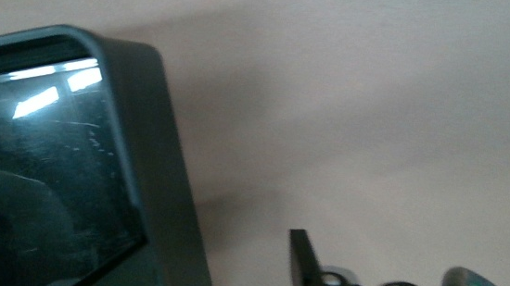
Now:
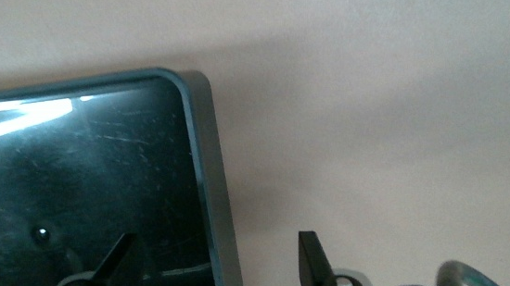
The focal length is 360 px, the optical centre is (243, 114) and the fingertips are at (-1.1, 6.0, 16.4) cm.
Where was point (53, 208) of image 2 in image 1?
[1, 201]
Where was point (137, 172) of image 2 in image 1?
[89, 158]
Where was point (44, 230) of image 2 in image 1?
out of view
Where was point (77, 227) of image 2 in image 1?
[28, 220]
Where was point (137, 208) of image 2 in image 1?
[92, 198]
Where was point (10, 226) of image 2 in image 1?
out of view
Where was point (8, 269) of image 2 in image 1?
out of view
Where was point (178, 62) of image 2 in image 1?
[129, 34]
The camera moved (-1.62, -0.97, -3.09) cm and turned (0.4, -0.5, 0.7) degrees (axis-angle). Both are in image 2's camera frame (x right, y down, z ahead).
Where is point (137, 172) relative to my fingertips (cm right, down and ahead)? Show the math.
Match in image 1: (89, 158)
Lens distortion: small
With the camera's turn undone = (89, 158) rotated by (-0.4, 0.5, -0.7) degrees = (93, 162)
Shift in x = 93 - 137 = -44 px
Pixels from centre = 93 - 243 = -150 px
Depth = (focal length × move right - pixels from centre × move ahead) / shift = (360 × (-1.62) - (-150) × (-3.09)) / (-44) = (-583.2 - 463.5) / (-44) = -1046.7 / (-44) = 23.8 cm
Right of the camera = (x - centre x) × depth / focal length = (137 - 243) × 23.8 / 360 = -7.0 cm
Down from the camera = (y - centre y) × depth / focal length = (172 - 114) × 23.8 / 360 = 3.8 cm
Offset = (right, down, depth) - fingertips = (-7.0, 3.8, 23.8) - (-1.1, 6.0, 16.4) = (-5.9, -2.2, 7.4) cm
Would the fingertips close on that exact spot? no
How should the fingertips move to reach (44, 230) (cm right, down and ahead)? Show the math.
Match in image 1: out of view, so can't triangulate
Depth ≈ 25.4 cm
Right of the camera ≈ -14.2 cm
Down from the camera ≈ 8.3 cm
Offset = (right, down, depth) - fingertips = (-14.2, 8.3, 25.4) - (-1.1, 6.0, 16.4) = (-13.1, 2.3, 9.0) cm
Would the fingertips close on that exact spot? no
